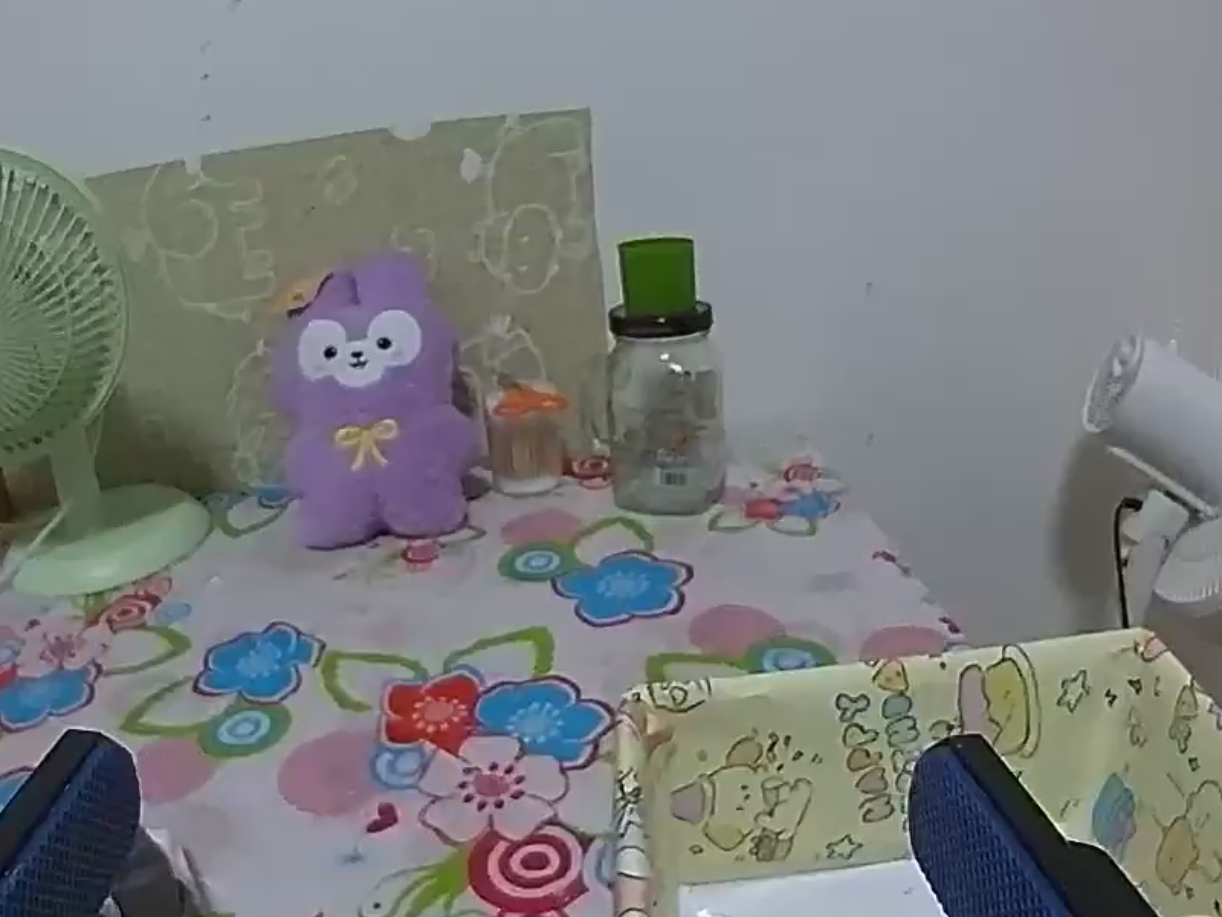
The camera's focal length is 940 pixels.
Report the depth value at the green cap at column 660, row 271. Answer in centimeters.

60.9 cm

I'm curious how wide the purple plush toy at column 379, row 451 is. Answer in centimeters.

12.5 cm

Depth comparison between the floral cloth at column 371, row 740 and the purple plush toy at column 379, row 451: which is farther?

the purple plush toy

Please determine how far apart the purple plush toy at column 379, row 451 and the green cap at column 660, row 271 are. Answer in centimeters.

22.7 cm

